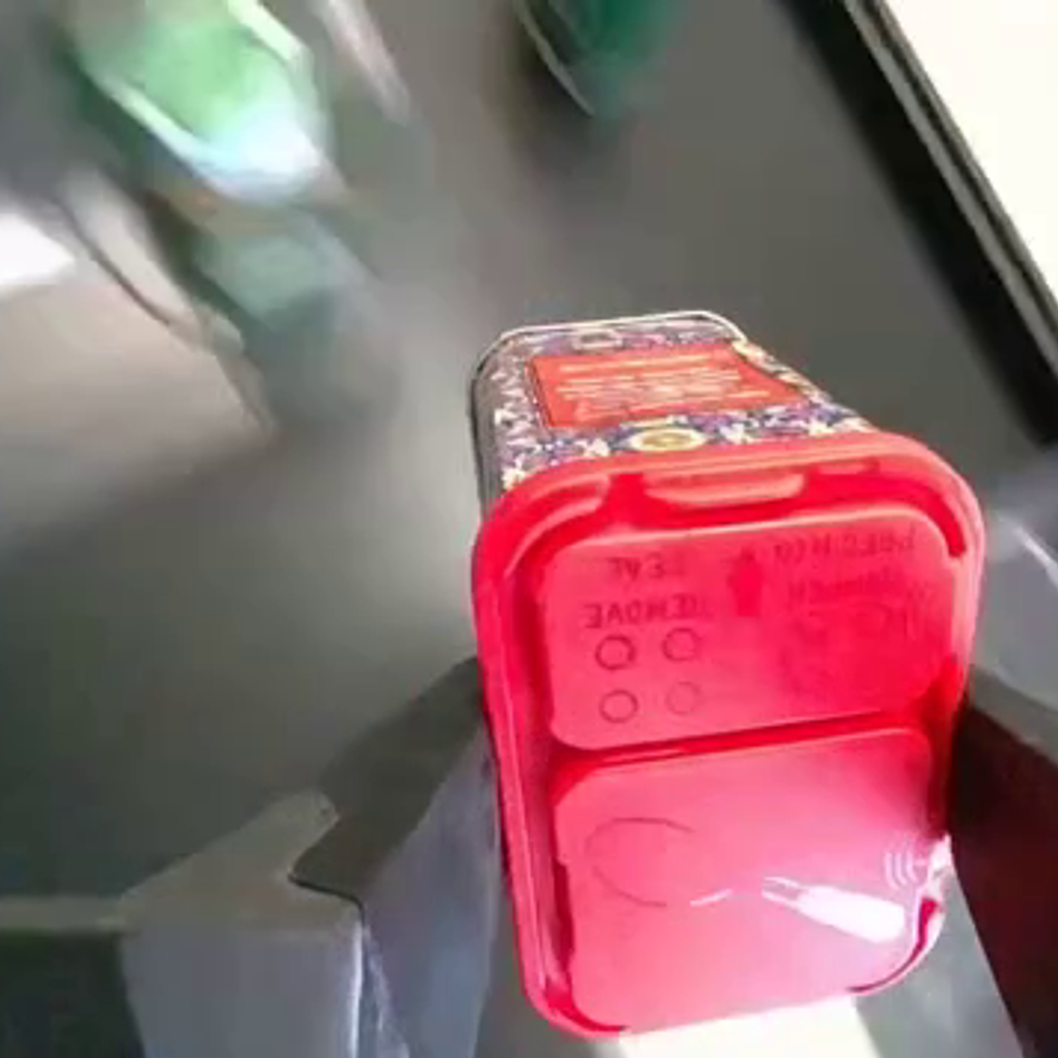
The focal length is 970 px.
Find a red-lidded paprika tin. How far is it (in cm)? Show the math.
Pixel: (709, 635)
Edge pixels: (484, 689), (971, 643)
Size in the image = √((971 − 484)² + (689 − 643)²) = 489 px
Actual size ≈ 4.6 cm
Depth = focal length × actual size ÷ size in the image = 970 × 4.6 ÷ 489 = 9.1 cm
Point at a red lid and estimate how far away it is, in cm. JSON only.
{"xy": [517, 712], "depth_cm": 8.7}
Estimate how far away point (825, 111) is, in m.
0.422
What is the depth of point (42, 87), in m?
0.350
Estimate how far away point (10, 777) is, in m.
0.297
